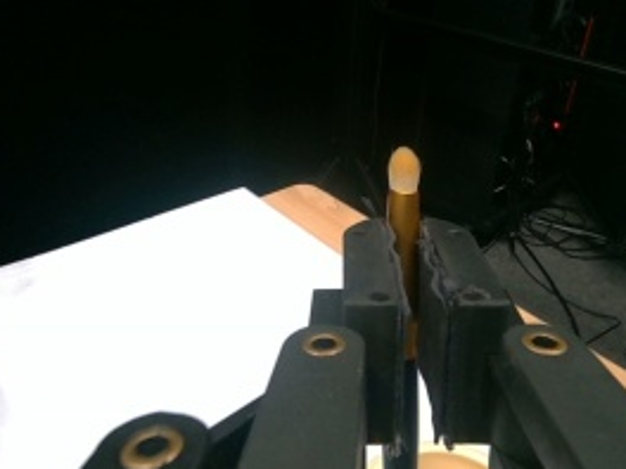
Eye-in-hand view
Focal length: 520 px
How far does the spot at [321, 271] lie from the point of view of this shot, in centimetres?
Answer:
52 centimetres
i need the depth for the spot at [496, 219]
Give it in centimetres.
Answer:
172 centimetres
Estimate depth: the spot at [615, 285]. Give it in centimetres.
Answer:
163 centimetres
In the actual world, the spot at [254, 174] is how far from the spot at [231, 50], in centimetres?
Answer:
34 centimetres
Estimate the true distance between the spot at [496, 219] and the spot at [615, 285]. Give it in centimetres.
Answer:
45 centimetres
